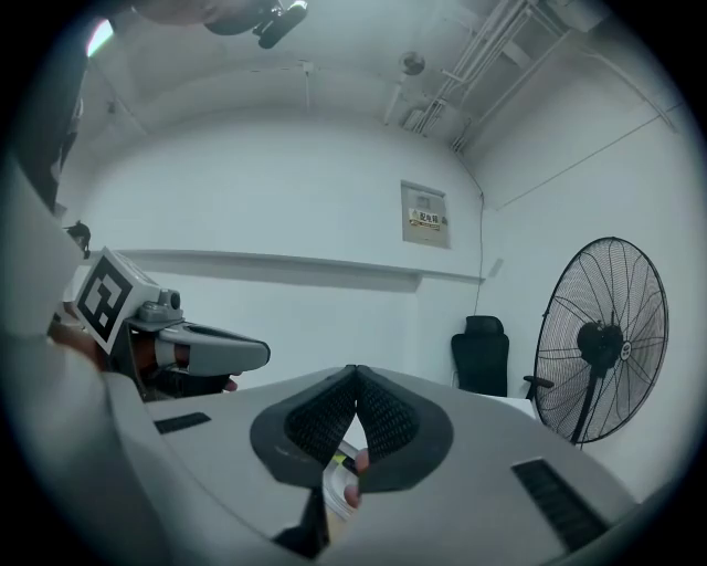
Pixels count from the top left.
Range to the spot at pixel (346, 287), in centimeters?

112.8 cm

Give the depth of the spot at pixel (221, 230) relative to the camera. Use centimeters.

88.9 cm

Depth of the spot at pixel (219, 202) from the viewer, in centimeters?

90.0 cm

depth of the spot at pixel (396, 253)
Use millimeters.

1093 mm

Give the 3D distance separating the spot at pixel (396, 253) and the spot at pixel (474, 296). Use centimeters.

79.5 cm

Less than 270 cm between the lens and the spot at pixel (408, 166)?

Yes

